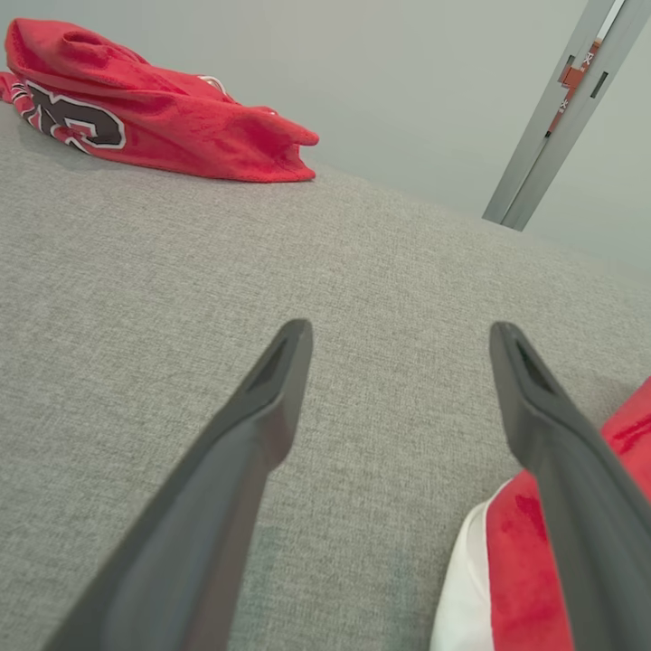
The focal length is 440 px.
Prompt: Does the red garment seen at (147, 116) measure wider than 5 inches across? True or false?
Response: false

